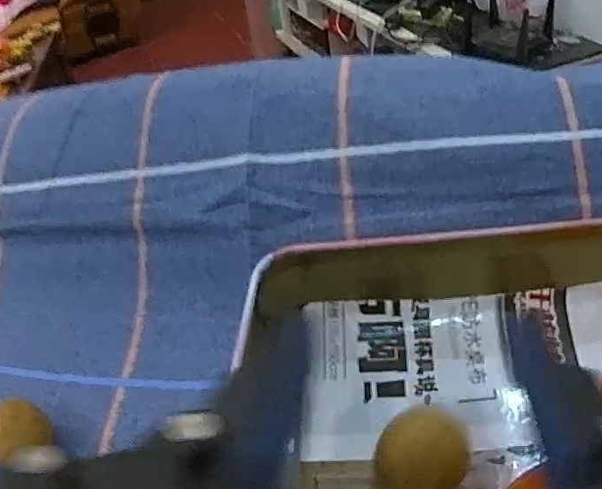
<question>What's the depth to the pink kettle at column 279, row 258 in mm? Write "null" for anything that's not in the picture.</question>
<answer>null</answer>
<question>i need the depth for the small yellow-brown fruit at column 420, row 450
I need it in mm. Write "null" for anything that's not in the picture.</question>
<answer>128 millimeters</answer>
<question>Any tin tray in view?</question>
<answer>yes</answer>
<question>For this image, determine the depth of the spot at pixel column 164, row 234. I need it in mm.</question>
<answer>219 millimeters</answer>
